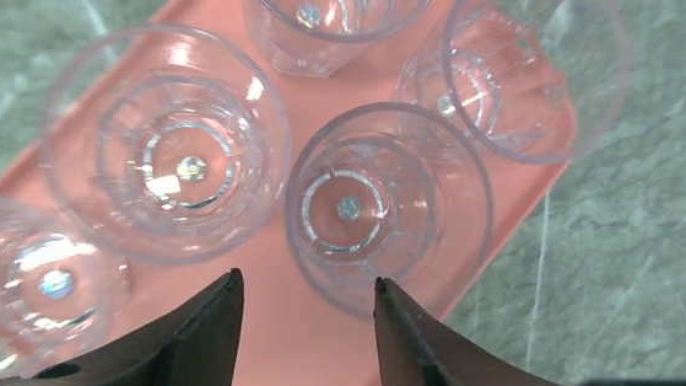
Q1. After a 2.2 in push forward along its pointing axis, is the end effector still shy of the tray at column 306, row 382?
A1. No

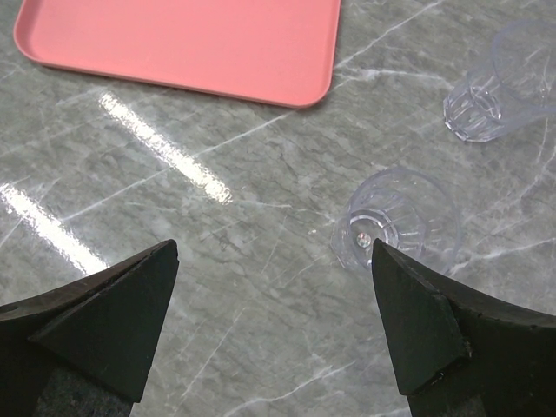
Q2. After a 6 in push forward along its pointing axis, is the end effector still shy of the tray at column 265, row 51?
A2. Yes

